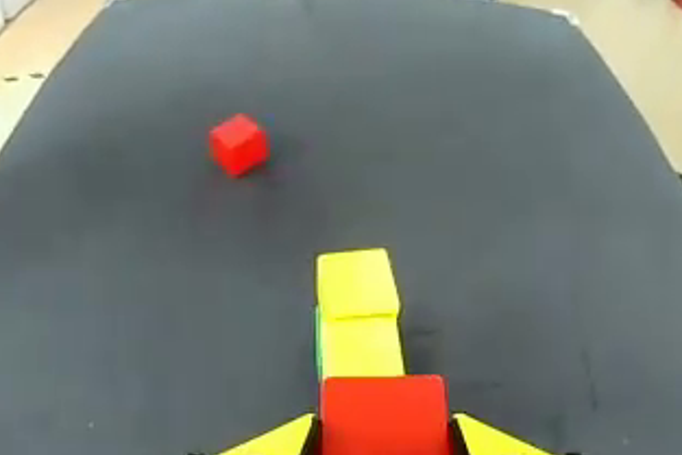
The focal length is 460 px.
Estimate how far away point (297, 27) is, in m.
0.463
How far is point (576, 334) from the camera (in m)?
0.292
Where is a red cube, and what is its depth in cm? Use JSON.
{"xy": [384, 427], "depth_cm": 11.2}
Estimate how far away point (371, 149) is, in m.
0.363
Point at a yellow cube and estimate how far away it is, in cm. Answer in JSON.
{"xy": [356, 286], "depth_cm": 18.7}
